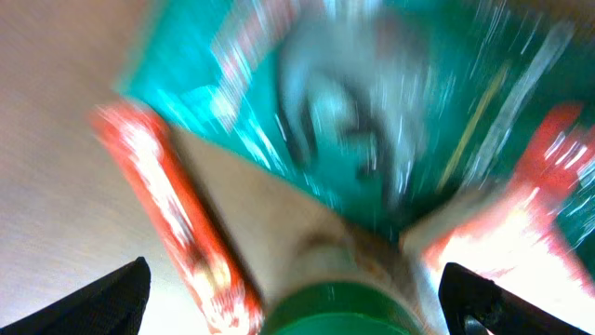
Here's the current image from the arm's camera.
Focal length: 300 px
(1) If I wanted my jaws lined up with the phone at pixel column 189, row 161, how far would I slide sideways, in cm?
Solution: I don't see any phone in this image.
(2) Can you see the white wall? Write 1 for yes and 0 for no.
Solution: 0
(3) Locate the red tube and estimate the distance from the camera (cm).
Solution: column 178, row 213, 16.8 cm
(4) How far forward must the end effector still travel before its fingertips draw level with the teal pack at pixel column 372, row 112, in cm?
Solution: About 8.8 cm.
